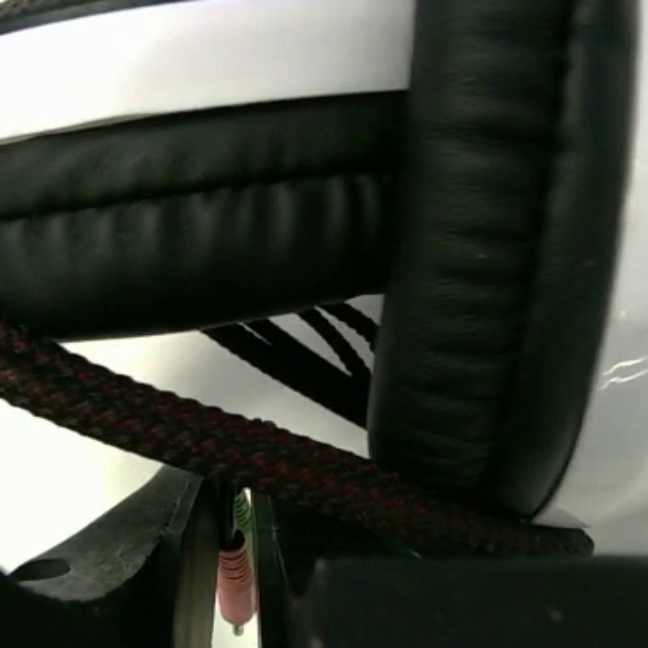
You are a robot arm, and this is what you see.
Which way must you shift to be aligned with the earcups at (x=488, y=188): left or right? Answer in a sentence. With the gripper as reference, the earcups at (x=488, y=188) sits to the right.
